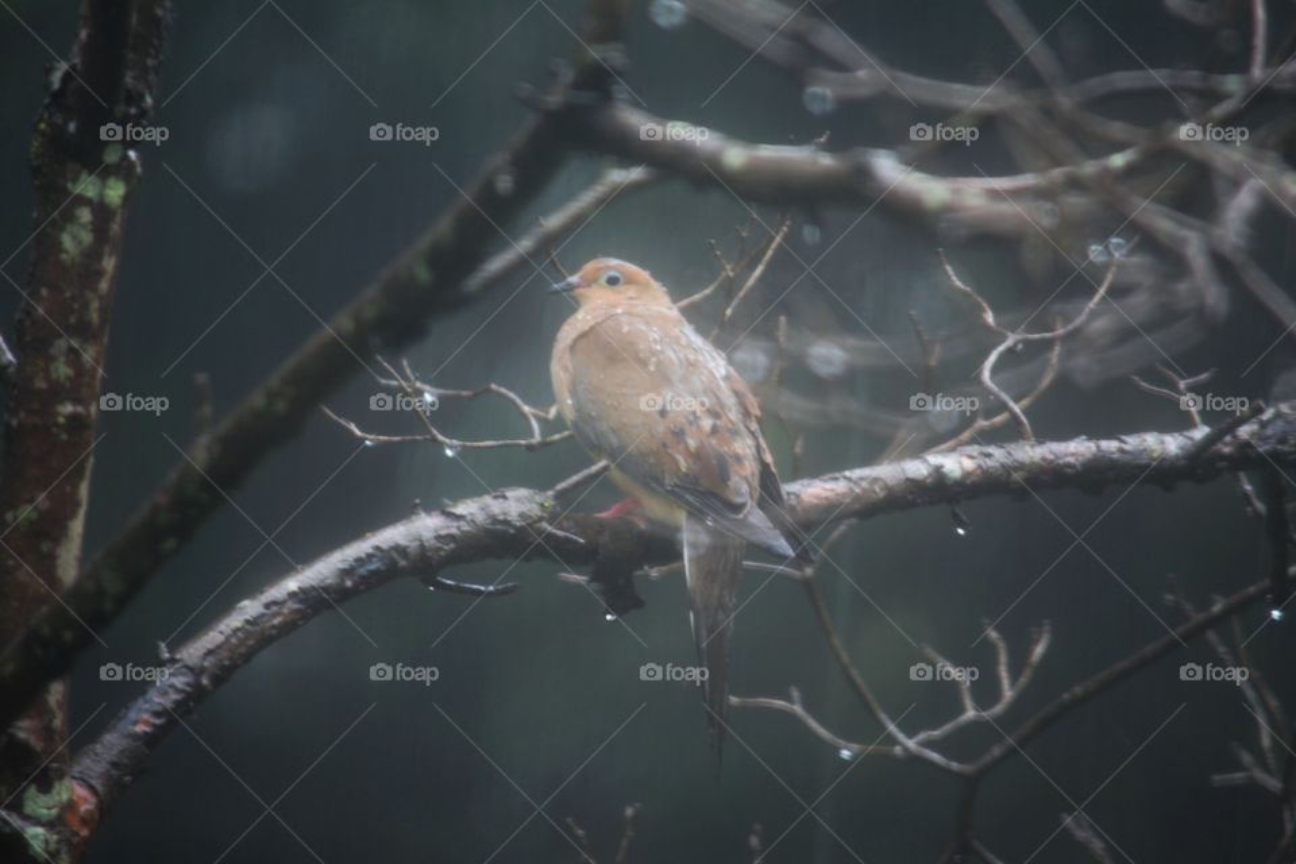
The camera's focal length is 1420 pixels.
The camera is separated from the mourning dove at (671, 440) by 28.9 inches.
For the mourning dove at (671, 440), the width is 3.5 inches.
